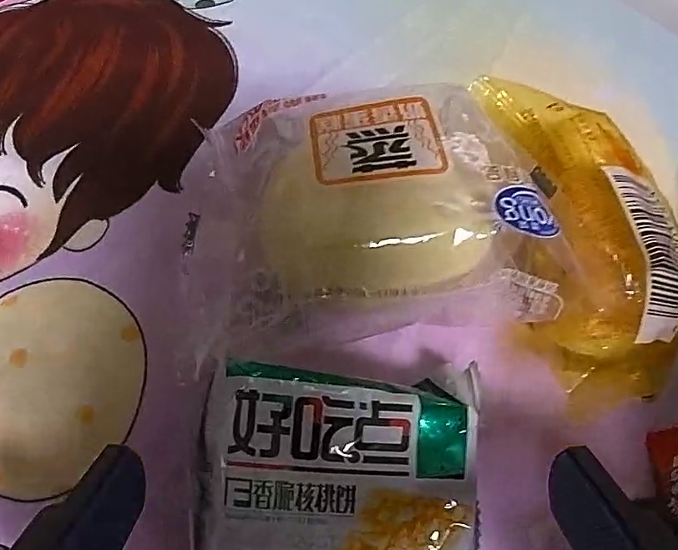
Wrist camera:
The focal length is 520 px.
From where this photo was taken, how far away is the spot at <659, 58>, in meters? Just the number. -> 0.239
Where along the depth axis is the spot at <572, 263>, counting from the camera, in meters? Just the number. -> 0.114
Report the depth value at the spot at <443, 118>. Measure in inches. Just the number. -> 4.5
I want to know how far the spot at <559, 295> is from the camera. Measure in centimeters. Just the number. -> 11.5
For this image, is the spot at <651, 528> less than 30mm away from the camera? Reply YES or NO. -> NO
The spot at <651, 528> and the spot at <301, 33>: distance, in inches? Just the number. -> 7.4
